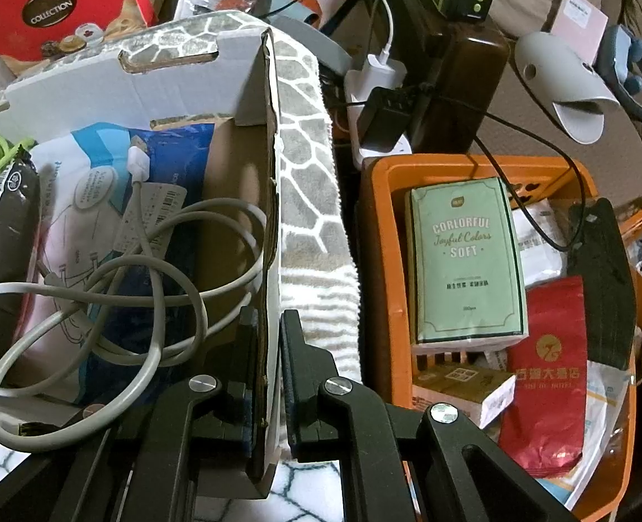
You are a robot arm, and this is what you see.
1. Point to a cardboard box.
(141,92)
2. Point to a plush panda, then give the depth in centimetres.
I can't answer that: there isn't a plush panda in the photo.
